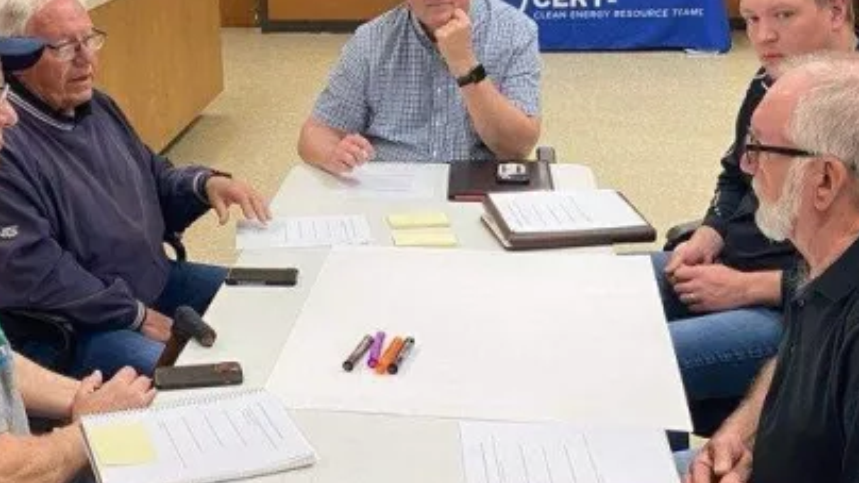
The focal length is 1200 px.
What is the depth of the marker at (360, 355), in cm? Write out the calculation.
Edge pixels: (374, 334), (344, 370)
Real size across the view ≈ 6.9 cm
Size in pixels = √((374 - 344)² + (370 - 334)²) = 47 px
Depth = focal length × real size / size in pixels = 1200 × 6.9 / 47 = 176.2 cm
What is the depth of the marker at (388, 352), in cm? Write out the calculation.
Edge pixels: (400, 336), (378, 373)
Real size across the view ≈ 6.4 cm
Size in pixels = √((400 - 378)² + (373 - 336)²) = 43 px
Depth = focal length × real size / size in pixels = 1200 × 6.4 / 43 = 178.6 cm
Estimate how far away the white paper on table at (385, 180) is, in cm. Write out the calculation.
Edge pixels: (340, 180), (446, 183)
Real size across the view ≈ 23.8 cm
Size in pixels = √((446 - 340)² + (183 - 180)²) = 106 px
Depth = focal length × real size / size in pixels = 1200 × 23.8 / 106 = 269.4 cm
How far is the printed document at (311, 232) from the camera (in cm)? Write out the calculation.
Edge pixels: (235, 235), (370, 229)
Real size across the view ≈ 26.3 cm
Size in pixels = √((370 - 235)² + (235 - 229)²) = 135 px
Depth = focal length × real size / size in pixels = 1200 × 26.3 / 135 = 233.8 cm
